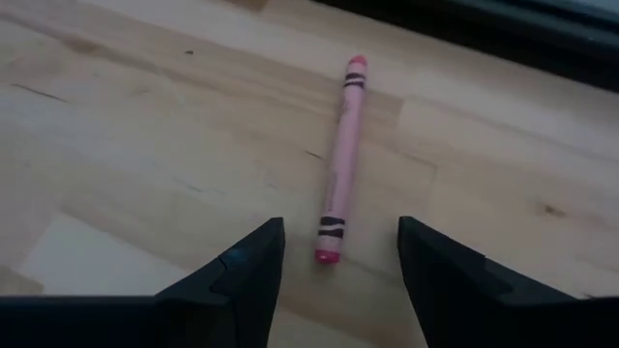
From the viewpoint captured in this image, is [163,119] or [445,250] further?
[163,119]

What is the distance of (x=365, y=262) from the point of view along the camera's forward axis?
10.8 centimetres

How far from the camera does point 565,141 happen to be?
0.125 meters

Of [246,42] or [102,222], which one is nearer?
[102,222]

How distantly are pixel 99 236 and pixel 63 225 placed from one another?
1.4 centimetres

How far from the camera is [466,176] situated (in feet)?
0.390

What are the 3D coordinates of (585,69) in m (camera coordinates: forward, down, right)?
(0.135, -0.046, 0.119)

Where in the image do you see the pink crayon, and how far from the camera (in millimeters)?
(339, 159), 117 millimeters

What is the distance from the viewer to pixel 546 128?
4.99 inches

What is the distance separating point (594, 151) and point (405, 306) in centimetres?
9.9

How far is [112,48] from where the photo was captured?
0.139 metres

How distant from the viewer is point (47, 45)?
0.457 ft

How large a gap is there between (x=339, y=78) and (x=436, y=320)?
97 mm

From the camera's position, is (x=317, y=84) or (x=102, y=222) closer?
(x=102, y=222)

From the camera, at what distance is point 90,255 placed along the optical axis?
0.353 feet

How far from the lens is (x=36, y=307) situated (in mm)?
34

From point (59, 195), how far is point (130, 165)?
2.7 cm

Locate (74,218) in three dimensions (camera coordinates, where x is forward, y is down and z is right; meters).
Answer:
(0.112, 0.016, -0.085)
